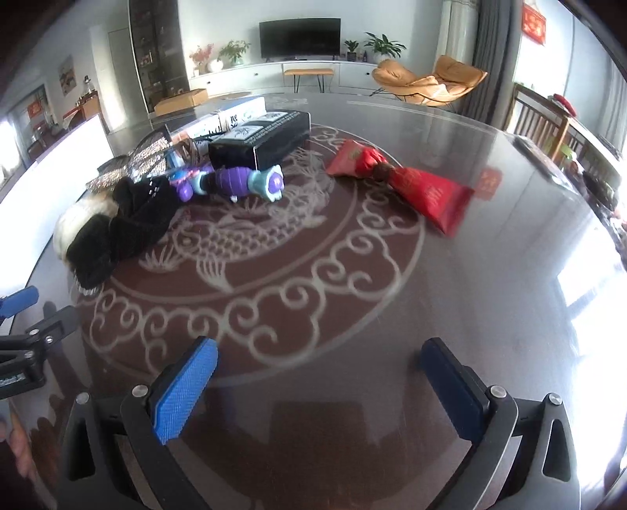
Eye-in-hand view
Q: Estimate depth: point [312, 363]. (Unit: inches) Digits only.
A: 4.1
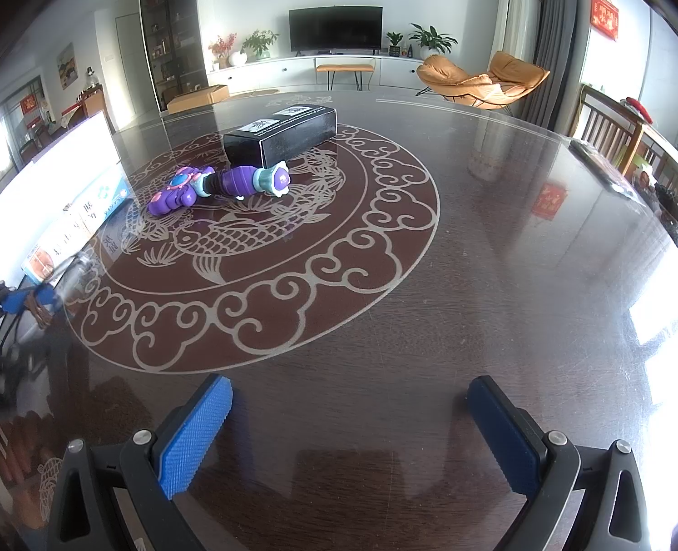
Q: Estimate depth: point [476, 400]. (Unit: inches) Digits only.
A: 3.5
